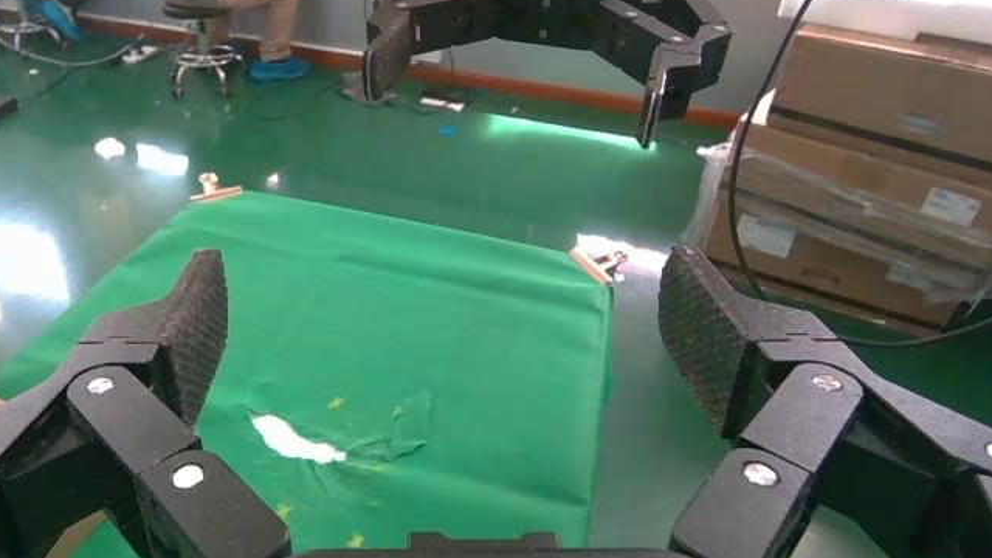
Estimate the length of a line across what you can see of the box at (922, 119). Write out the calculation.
True size ≈ 29.8 cm
Edge pixels: (911, 167), (941, 45)
Size in pixels = sqrt((941 - 911)^2 + (167 - 45)^2) = 126 px
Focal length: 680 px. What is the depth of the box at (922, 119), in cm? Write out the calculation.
Depth = focal length * true size / size in pixels = 680 * 29.8 / 126 = 160.8 cm
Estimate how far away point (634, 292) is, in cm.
214.2
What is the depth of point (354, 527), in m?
0.548
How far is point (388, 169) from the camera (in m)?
2.789
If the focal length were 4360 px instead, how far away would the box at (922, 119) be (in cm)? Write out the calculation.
Depth = focal length * true size / size in pixels = 4360 * 29.8 / 126 = 1031.2 cm
